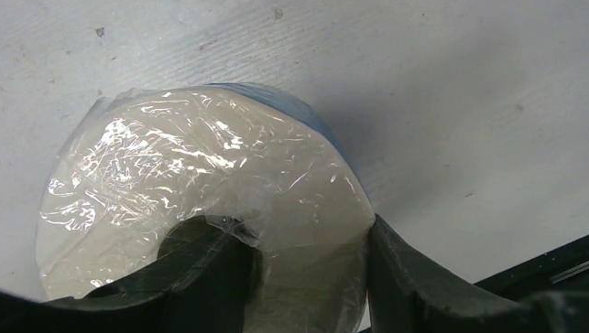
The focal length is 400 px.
> depth check: pixel (241, 74) beyond pixel (384, 273)?
yes
> depth from camera for pixel (479, 186)
(in centimetres) Roughly is fine.
23 cm
> Could you figure out which of pixel (201, 47) and pixel (154, 208) is farther away?
pixel (201, 47)
> What distance is pixel (539, 228) from the camera at? (in centimetres) Roughly is fine.
23 cm
> What's the range from the camera to pixel (574, 236)? (in centimetres) Roughly is fine.
23 cm
